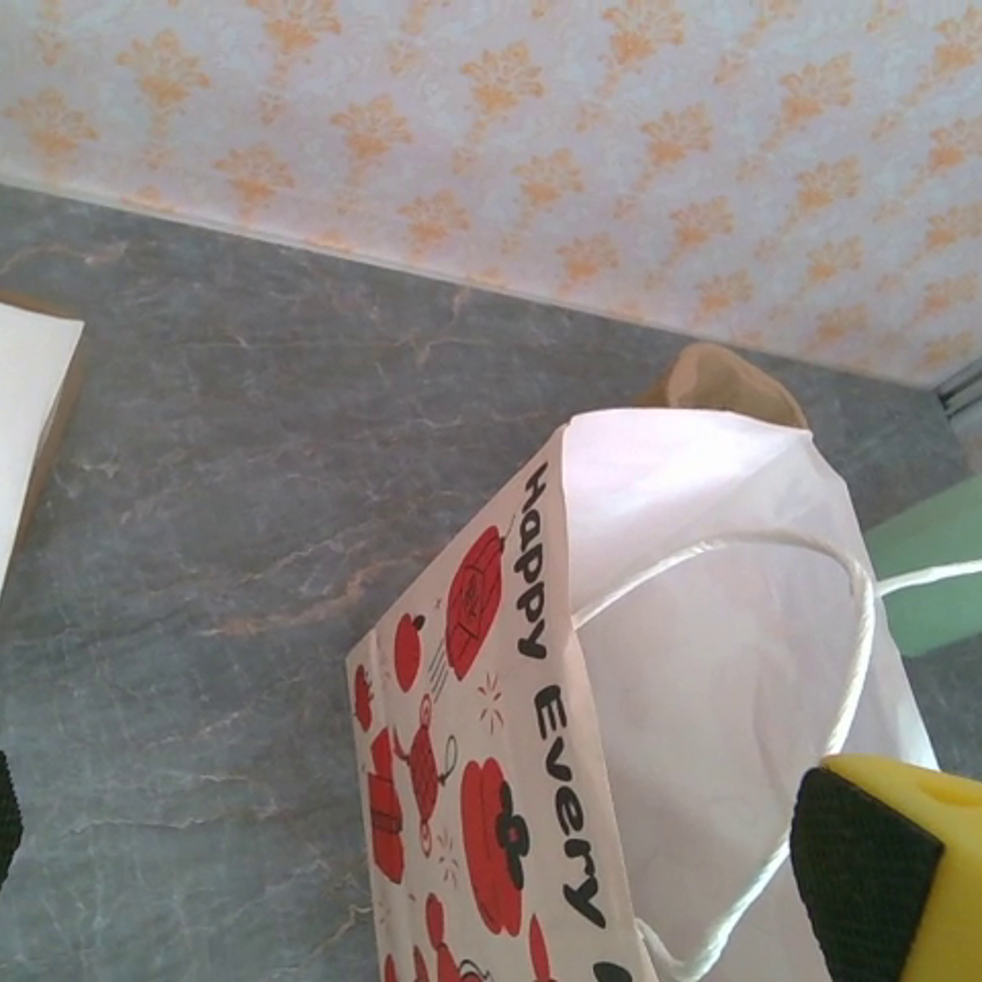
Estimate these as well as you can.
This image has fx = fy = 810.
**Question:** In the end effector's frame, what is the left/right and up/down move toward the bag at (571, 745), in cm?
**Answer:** Right 4.6 cm / down 8.7 cm.

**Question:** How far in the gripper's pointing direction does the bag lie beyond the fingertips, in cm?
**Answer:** 10.0 cm.

